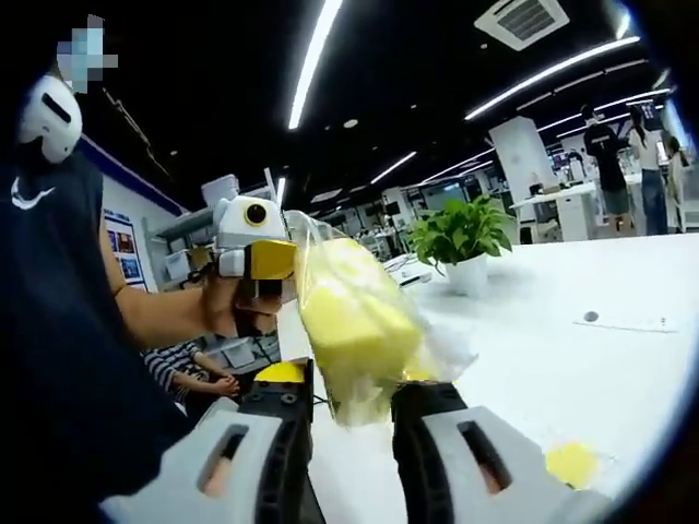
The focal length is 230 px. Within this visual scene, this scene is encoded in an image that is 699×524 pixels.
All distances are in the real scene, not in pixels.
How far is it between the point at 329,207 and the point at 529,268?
517.0 cm

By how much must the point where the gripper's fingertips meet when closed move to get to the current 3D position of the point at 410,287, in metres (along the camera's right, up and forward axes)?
(0.255, -0.075, 0.891)

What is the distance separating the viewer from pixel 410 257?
1.71m

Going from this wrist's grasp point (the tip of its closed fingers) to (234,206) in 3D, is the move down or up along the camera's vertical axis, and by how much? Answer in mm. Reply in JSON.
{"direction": "up", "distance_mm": 114}

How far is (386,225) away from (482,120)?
11.243 ft

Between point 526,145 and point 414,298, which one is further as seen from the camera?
point 526,145

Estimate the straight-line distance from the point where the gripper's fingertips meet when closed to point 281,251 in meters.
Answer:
0.08

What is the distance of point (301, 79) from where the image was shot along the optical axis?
1661mm

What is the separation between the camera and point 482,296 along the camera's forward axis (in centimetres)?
64.5

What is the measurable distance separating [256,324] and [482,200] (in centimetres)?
71.5

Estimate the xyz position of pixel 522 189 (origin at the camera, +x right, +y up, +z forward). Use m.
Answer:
(3.651, 1.486, 3.752)

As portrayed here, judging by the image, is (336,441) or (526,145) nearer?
(336,441)

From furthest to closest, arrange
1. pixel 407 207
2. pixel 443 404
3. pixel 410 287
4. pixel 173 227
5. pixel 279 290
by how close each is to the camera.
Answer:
pixel 407 207 → pixel 173 227 → pixel 410 287 → pixel 279 290 → pixel 443 404

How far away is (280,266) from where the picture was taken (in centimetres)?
14.1

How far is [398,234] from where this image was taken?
539.3 centimetres

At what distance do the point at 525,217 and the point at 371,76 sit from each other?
11.742ft

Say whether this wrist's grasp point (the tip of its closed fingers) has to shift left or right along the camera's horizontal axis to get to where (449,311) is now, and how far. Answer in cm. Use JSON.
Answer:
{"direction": "right", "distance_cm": 29.0}

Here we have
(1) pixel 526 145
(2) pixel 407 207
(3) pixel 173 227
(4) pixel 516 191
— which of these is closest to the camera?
(3) pixel 173 227

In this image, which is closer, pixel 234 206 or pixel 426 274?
pixel 234 206

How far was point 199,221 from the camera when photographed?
6.600ft

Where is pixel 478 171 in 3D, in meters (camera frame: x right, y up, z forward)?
(3.148, 2.153, 4.774)

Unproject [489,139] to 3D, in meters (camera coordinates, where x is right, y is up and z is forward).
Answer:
(3.241, 2.810, 4.145)

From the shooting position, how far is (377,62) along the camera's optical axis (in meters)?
1.88

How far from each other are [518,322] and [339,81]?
2838 millimetres

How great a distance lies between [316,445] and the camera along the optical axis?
302 millimetres

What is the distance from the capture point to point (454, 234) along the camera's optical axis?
624 mm

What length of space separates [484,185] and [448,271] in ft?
17.42
